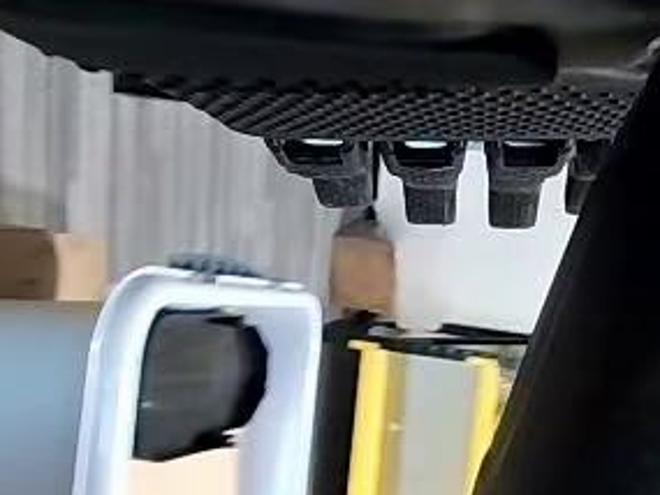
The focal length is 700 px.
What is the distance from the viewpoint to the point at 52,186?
1136 millimetres

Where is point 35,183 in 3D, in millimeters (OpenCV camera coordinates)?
(-395, -87, 1104)

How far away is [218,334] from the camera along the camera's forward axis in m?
0.738

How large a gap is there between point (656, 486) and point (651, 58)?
0.039 metres

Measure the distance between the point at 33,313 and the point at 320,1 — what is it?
527mm

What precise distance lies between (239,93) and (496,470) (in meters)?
0.052

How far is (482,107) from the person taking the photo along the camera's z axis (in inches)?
3.31

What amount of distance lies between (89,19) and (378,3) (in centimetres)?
2.2

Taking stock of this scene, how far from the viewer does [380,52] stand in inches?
2.40

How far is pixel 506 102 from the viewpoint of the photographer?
0.271 ft

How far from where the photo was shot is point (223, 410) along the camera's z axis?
0.784 metres

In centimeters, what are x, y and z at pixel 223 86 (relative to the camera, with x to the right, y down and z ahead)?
(-1.1, -1.7, 8.1)

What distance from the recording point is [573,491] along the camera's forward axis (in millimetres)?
65

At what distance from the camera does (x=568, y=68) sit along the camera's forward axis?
0.061 metres

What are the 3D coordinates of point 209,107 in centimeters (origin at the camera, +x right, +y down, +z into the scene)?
(-1.5, -1.8, 9.7)

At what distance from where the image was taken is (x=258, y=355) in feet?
2.751
